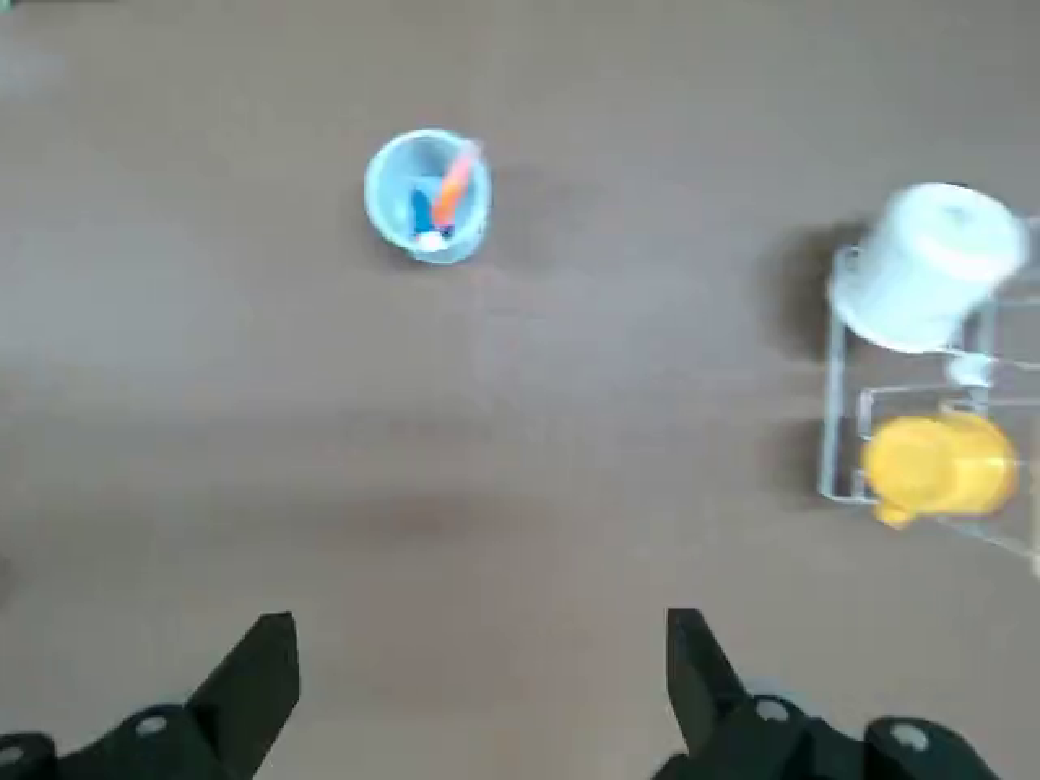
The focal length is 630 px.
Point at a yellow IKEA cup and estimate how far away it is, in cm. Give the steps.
Location: (948, 463)
Endpoints: (932, 418), (948, 514)
Apparent size = sqrt((948 - 932)^2 + (514 - 418)^2) = 97 px
Real size ≈ 6.7 cm
Distance from the camera = focal length * real size / apparent size = 630 * 6.7 / 97 = 43.5 cm
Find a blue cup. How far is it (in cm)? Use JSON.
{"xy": [413, 163], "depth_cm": 50.6}
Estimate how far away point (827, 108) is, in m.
0.552
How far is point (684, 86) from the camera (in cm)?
55.3
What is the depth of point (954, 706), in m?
0.586
